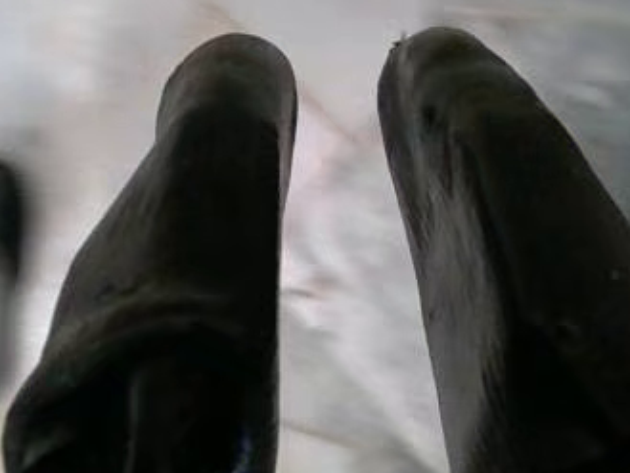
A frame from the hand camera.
- Please tell me the depth of point (x=60, y=69) as seen from the camera. (in millimeters) Return JSON.
- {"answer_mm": 599}
- Judging from the image, how far is point (x=60, y=69) from point (x=119, y=89)? (in millimeters) Return JSON.
- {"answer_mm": 47}
- Let me know the depth of point (x=351, y=414). (in millimeters) Return JSON.
- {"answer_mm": 748}
- Point (x=531, y=96) — depth? (in millimeters) Return JSON.
- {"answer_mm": 76}
- Give me the range from the camera to point (x=320, y=355). (in millimeters) Return JSON.
- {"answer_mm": 736}
- How far from the camera would you say point (x=119, y=89) is? (in millimeters) Return JSON.
- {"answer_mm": 614}
- Give the depth of point (x=320, y=240) relative to the camera. (in millimeters) Return JSON.
- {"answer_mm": 698}
